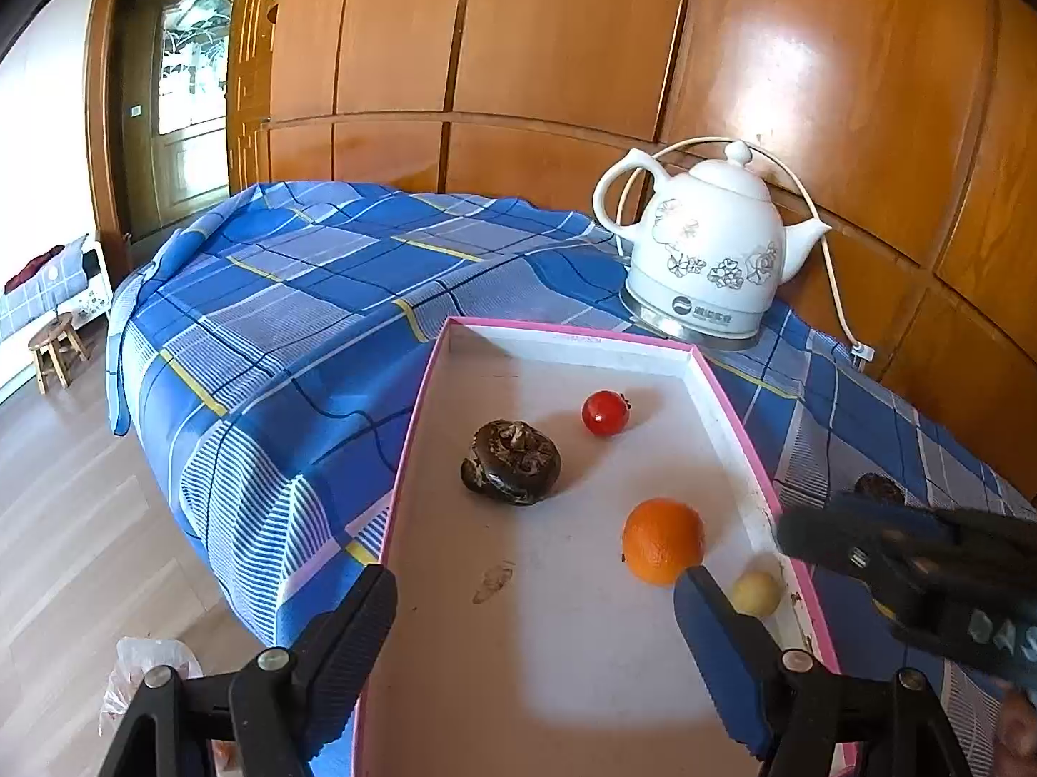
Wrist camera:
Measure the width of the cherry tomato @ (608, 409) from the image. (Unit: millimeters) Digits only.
28

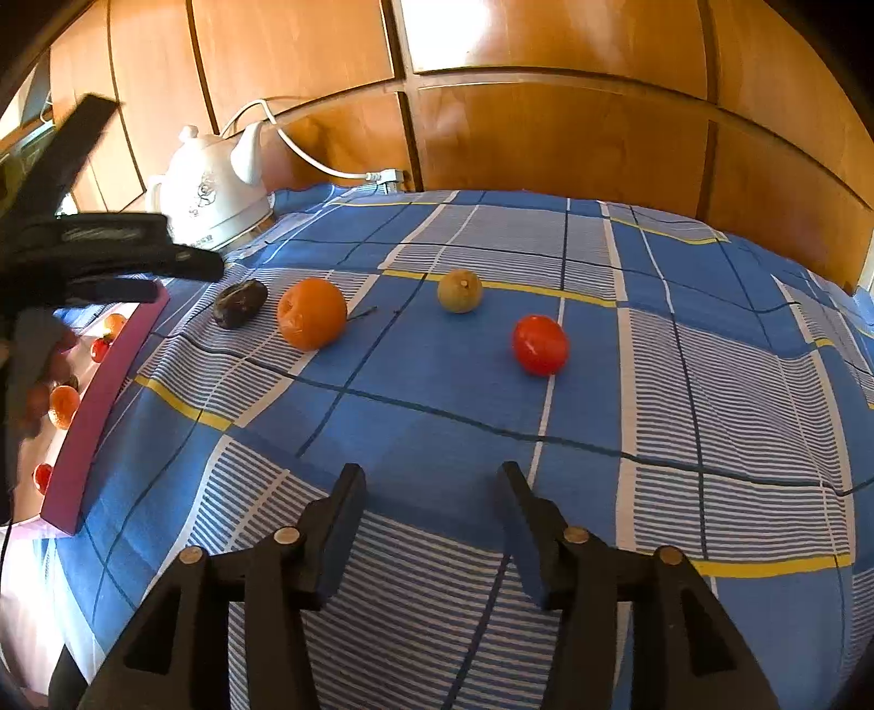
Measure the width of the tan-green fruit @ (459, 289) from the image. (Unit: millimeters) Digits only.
26

